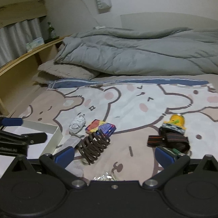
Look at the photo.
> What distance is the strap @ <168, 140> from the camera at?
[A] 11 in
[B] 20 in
[A] 11 in
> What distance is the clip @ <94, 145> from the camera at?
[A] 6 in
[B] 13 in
[B] 13 in
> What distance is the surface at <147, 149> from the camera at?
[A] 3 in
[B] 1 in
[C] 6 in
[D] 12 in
[D] 12 in
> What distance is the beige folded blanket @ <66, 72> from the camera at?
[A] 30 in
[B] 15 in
[A] 30 in
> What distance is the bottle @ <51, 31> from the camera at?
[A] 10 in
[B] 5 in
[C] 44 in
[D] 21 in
[C] 44 in
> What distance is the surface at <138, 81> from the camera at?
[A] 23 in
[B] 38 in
[A] 23 in
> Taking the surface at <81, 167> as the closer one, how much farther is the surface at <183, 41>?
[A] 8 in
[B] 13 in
[B] 13 in
